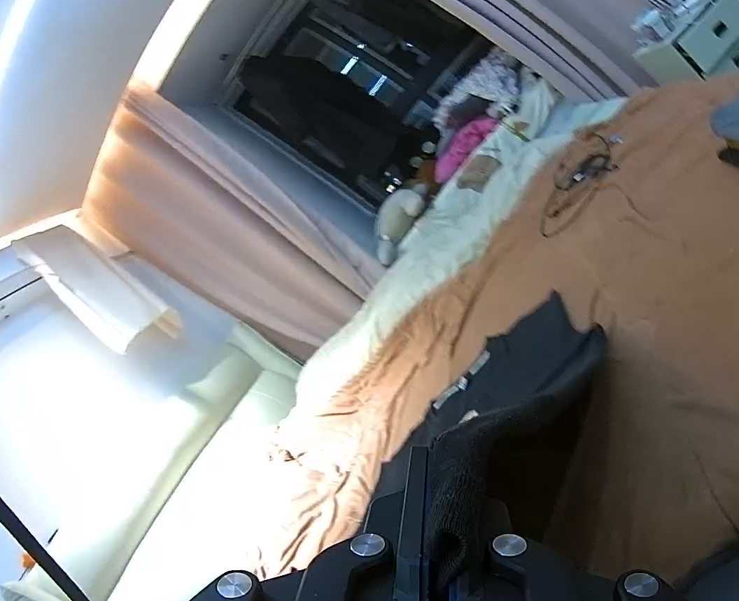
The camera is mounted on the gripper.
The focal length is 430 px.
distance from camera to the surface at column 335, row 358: 5.5 feet.
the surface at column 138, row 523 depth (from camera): 4.0 feet.
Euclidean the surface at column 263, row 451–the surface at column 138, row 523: 1.8 feet.
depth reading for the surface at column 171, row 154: 6.8 feet.
